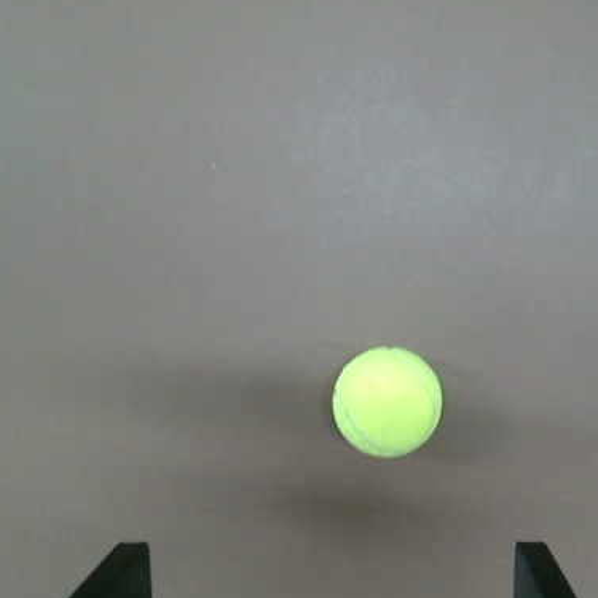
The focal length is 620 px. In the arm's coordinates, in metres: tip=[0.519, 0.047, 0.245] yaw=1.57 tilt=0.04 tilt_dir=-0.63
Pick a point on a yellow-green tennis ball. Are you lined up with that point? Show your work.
Yellow-green tennis ball: pixel (388, 396)
Spot straight below the gripper: (364, 387)
Gap right in the image ~ 0.014 m
Gap up in the image ~ -0.005 m
Image right, in the arm's axes = (cos(yaw), sin(yaw)) = (cos(1.57), sin(1.57)) = (0.001, 1.000)
Image up, in the arm's axes = (-sin(yaw), cos(yaw)) = (-1.000, 0.001)
Move = gap right * image right + gap up * image up = 0.014 * (0.001, 1.000) + (-0.005) * (-1.000, 0.001) = (0.005, 0.014) m
Target = tip + move = (0.519, 0.047) + (0.005, 0.014) = (0.524, 0.061) m
Distance to move = sqrt(0.005**2 + 0.014**2) = 0.015 m
Lined up (within 0.02 m)? 0.015 < 0.02, so yes
